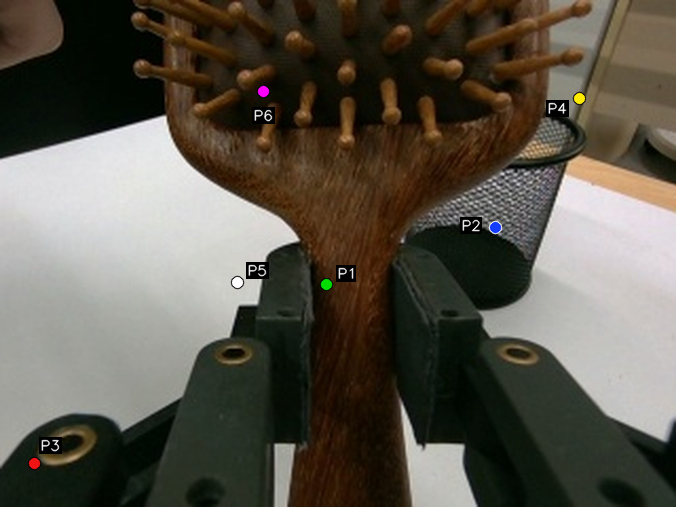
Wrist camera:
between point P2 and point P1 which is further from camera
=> point P2
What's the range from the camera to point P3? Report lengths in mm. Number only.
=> 48
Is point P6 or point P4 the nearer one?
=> point P6
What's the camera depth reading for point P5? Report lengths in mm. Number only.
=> 296
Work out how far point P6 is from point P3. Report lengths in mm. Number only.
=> 69
